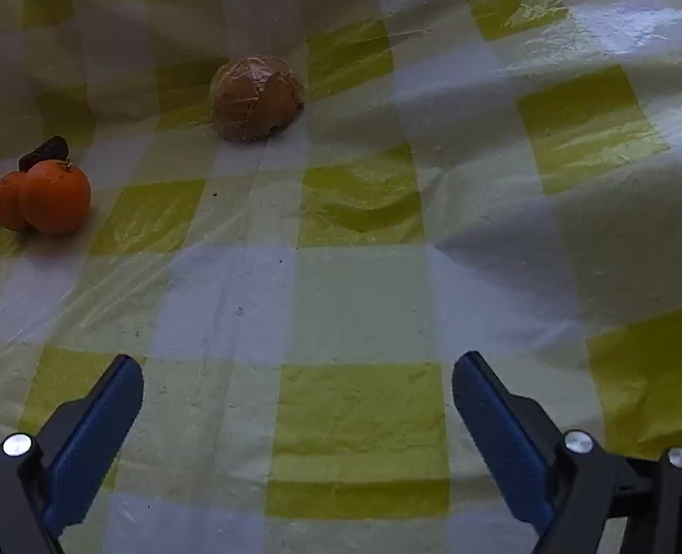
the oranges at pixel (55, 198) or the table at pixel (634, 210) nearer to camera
The table is in front.
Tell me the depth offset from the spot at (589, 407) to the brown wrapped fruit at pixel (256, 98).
The brown wrapped fruit at pixel (256, 98) is 96 mm farther back.
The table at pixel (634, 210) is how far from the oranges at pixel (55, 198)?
About 263 mm.
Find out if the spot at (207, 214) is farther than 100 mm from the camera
yes
